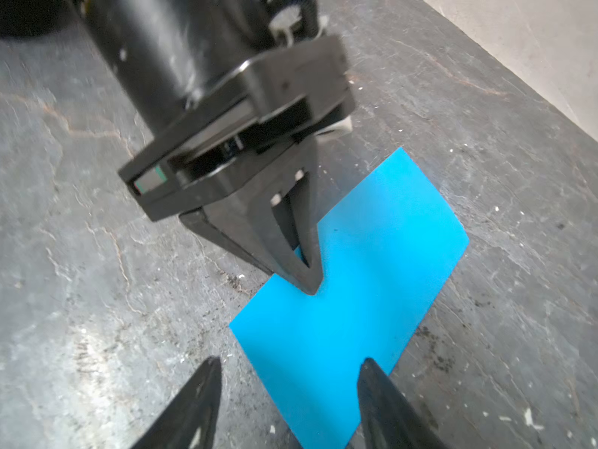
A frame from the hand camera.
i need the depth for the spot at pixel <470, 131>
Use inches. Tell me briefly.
The camera is 12.0 inches from the spot at pixel <470, 131>.
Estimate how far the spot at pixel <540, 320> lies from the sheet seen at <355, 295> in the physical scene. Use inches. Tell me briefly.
Approximately 6.1 inches.
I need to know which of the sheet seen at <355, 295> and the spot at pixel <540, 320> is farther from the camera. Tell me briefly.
The more distant is the spot at pixel <540, 320>.
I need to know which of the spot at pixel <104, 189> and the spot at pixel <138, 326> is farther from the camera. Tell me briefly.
The spot at pixel <104, 189> is the farther one.
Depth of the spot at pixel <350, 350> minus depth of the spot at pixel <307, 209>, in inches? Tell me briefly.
The spot at pixel <350, 350> sits 0.9 inches further back.
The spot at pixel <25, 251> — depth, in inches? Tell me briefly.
Estimated at 6.3 inches.
